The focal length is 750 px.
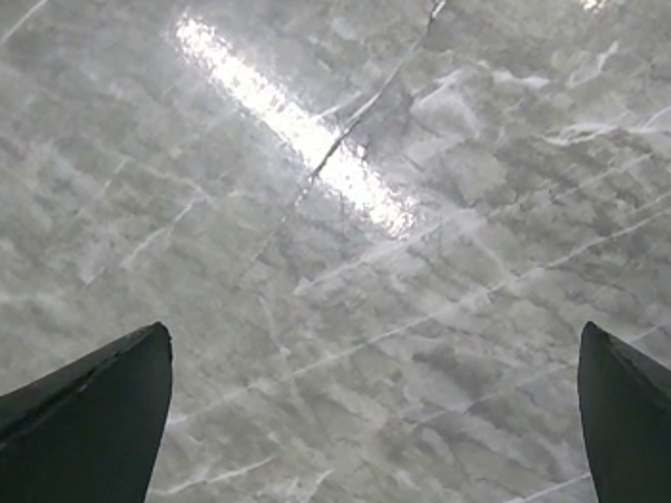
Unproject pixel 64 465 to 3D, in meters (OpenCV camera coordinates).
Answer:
(-0.037, 0.030, 0.107)

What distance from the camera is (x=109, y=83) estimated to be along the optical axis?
0.30 metres

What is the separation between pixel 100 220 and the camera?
31.9 cm

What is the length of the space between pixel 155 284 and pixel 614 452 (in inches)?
9.02

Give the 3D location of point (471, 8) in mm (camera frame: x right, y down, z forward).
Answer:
(45, -81, 246)

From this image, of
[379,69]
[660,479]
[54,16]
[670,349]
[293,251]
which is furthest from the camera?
[54,16]

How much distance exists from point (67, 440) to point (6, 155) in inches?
10.06

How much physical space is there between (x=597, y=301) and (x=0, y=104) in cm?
25.5

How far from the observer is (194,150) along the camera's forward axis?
0.30 meters

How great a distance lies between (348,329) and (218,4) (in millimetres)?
130

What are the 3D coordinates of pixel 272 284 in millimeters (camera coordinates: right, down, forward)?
(-24, 13, 294)

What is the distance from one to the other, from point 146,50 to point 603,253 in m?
0.19

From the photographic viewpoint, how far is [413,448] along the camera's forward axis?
283mm

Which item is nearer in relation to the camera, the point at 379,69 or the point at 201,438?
the point at 379,69

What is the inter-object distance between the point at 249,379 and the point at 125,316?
0.06m

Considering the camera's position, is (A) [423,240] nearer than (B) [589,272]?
No

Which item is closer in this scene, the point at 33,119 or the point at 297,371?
the point at 297,371

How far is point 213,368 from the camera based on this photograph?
1.022 feet

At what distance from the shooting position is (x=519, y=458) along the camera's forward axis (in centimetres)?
26.8

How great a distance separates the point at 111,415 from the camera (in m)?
0.12

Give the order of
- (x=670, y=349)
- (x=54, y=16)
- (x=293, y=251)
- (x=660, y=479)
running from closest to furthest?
(x=660, y=479)
(x=670, y=349)
(x=293, y=251)
(x=54, y=16)

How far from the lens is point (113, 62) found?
303 mm

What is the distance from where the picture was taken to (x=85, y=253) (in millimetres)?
325
